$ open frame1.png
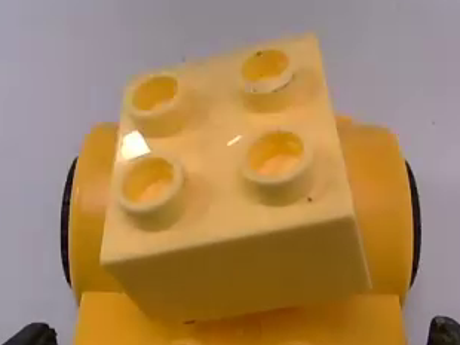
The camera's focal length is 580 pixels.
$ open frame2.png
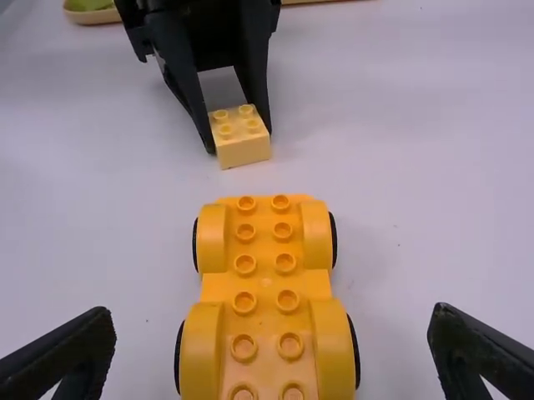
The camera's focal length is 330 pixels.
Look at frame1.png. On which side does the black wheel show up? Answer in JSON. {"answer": "left"}
